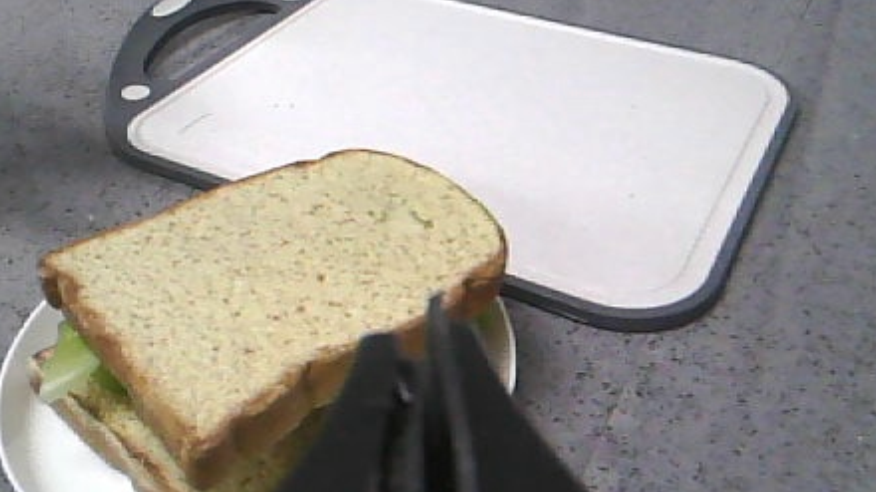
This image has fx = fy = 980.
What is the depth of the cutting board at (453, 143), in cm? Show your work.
Real span ≈ 35.7 cm
Edge pixels: (113, 63), (751, 213)
Span in the image = sqrt((751 - 113)^2 + (213 - 63)^2) = 655 px
Distance from the camera = focal length * real span / span in the image = 980 * 35.7 / 655 = 53.4 cm
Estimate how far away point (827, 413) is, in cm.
35.7
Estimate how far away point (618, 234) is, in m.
0.44
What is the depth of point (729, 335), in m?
0.39
